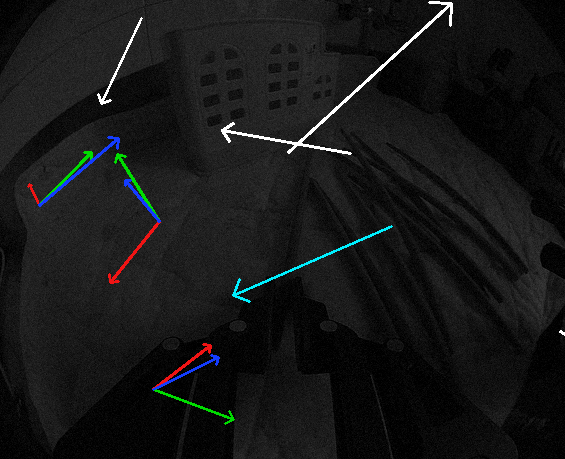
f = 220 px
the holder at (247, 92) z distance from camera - 162 mm
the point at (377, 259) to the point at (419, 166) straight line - 150 mm
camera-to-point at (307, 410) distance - 82 mm
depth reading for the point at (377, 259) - 140 mm
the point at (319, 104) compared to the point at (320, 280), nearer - the point at (320, 280)
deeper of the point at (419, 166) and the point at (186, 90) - the point at (419, 166)
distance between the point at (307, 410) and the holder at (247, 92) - 232 mm
